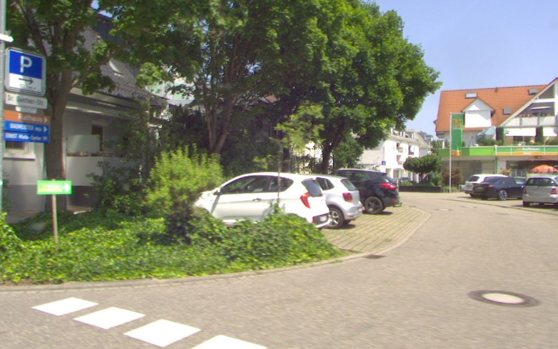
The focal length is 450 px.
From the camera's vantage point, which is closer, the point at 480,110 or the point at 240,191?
the point at 240,191

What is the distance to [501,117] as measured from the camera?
50908 mm

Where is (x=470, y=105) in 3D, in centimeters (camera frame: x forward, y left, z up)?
(5078, -2119, 734)

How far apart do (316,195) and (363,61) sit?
10607 mm

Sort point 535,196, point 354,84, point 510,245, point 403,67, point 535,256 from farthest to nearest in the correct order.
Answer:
point 535,196 → point 403,67 → point 354,84 → point 510,245 → point 535,256

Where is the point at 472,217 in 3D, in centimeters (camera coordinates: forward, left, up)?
(1705, -716, -152)

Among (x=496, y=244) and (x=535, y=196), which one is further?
(x=535, y=196)

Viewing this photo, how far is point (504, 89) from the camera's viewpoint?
55.8m

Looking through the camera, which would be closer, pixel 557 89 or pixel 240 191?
pixel 240 191

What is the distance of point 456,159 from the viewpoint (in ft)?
149

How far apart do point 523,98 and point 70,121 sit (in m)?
51.8

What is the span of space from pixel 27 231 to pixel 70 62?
126 inches

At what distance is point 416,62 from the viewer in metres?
24.8

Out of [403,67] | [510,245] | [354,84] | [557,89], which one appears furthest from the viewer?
[557,89]

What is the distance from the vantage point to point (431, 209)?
21309 millimetres

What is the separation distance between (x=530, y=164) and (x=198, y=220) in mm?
45602

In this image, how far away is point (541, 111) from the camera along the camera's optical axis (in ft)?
165

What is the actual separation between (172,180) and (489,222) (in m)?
11.6

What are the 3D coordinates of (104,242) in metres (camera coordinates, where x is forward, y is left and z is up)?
(7.71, 2.99, -1.12)

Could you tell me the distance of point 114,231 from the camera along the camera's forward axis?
28.3 ft

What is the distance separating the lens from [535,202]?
2325 centimetres

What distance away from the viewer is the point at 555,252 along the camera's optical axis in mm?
9395

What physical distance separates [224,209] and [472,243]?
18.7 ft
